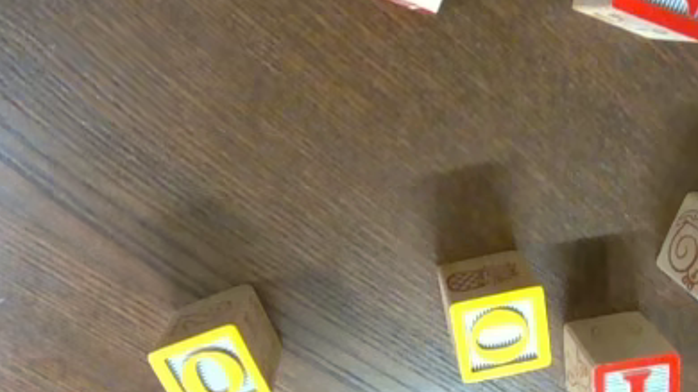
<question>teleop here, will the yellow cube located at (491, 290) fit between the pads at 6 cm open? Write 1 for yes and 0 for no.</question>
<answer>1</answer>
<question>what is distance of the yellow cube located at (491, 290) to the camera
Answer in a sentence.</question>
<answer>The yellow cube located at (491, 290) sits 7.3 in from the camera.</answer>
